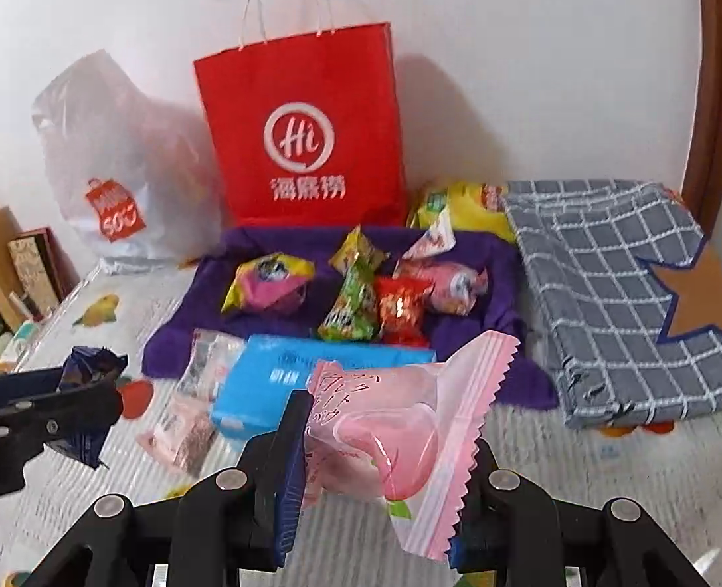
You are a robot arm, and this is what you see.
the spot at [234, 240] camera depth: 50.2 centimetres.
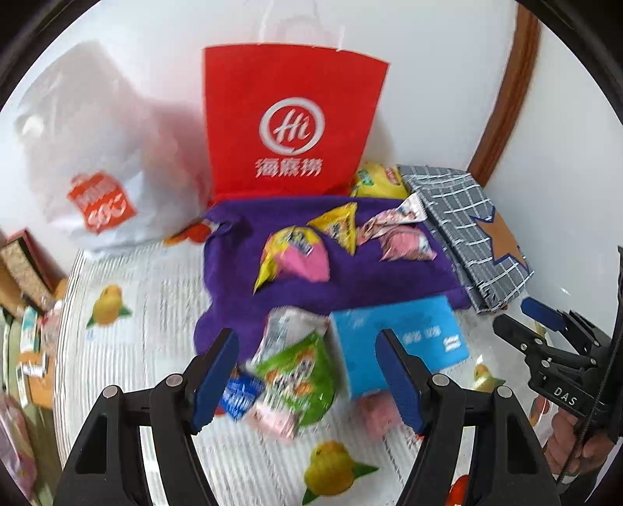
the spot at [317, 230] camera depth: 37.0 centimetres.
